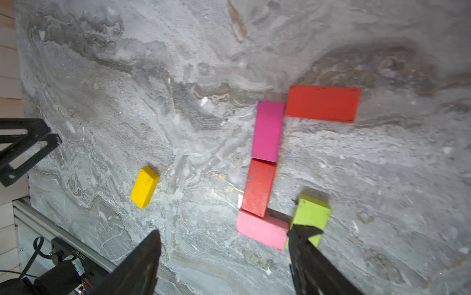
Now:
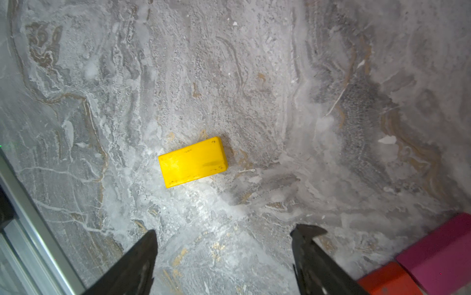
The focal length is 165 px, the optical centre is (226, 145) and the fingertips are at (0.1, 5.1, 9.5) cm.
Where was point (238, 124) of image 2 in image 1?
[149, 153]
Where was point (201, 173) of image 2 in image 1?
[147, 189]
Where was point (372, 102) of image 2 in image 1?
[185, 91]
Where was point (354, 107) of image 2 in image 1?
[181, 100]
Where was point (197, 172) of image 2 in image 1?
[147, 190]
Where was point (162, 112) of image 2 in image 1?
[124, 175]
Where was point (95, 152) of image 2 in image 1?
[115, 217]
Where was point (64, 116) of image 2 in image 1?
[97, 210]
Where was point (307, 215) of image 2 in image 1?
[203, 169]
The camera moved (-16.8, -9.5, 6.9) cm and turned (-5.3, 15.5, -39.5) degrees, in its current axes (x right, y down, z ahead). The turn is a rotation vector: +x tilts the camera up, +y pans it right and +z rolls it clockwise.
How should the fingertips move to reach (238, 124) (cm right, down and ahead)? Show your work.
Match in image 1: (149, 153)
Lens distortion: small
Corrected for the turn = (149, 153) rotated by (5.3, -15.5, 39.5) degrees = (109, 61)
Shift in x = 109 - 238 = -129 px
Pixels from centre = 109 - 226 = -117 px
Depth = (focal length * move right - pixels from centre * move ahead) / shift = (165 * (-16.8) - (-117) * 6.9) / (-129) = (-2772 - (-807.3)) / (-129) = -1964.7 / (-129) = 15.2 cm
Right of the camera = (x - centre x) * depth / focal length = (238 - 226) * 15.2 / 165 = 1.1 cm
Down from the camera = (y - centre y) * depth / focal length = (124 - 145) * 15.2 / 165 = -1.9 cm
From the fingertips = (right, down, depth) - fingertips = (1.1, -1.9, 15.2) - (0.1, 5.1, 9.5) = (1.0, -7.0, 5.7) cm
Between the fingers? no
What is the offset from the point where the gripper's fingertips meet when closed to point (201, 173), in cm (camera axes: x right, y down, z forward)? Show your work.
Match in image 1: (147, 189)
Lens distortion: small
Corrected for the turn = (147, 189) rotated by (5.3, -15.5, 39.5) degrees = (78, 93)
Shift in x = 78 - 201 = -123 px
Pixels from centre = 78 - 226 = -148 px
Depth = (focal length * move right - pixels from centre * move ahead) / shift = (165 * (-16.8) - (-148) * 6.9) / (-123) = (-2772 - (-1021.2)) / (-123) = -1750.8 / (-123) = 14.2 cm
Right of the camera: about -2.1 cm
Down from the camera: about 2.2 cm
From the fingertips = (right, down, depth) - fingertips = (-2.1, 2.2, 14.2) - (0.1, 5.1, 9.5) = (-2.2, -2.9, 4.7) cm
Between the fingers? no
